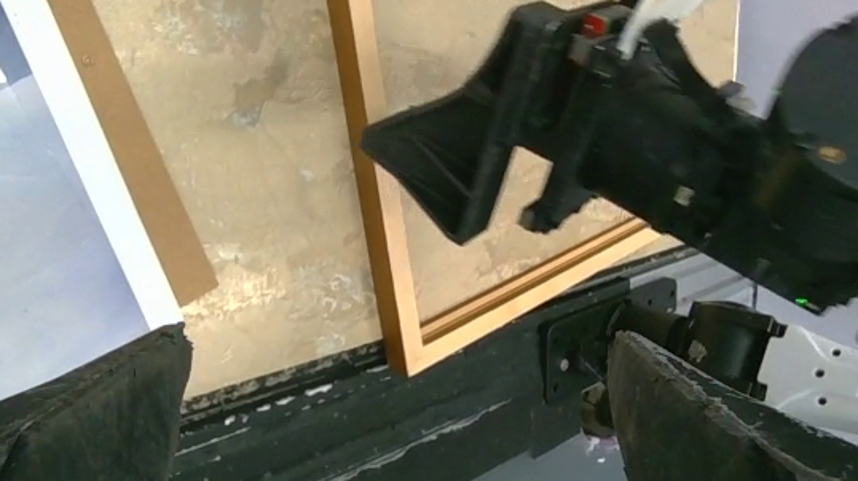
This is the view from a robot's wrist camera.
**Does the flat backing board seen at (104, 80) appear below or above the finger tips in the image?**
above

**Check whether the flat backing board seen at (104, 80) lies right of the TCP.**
no

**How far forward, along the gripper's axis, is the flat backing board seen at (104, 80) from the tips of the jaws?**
roughly 6.7 inches

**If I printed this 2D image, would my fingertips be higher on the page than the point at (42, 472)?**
yes

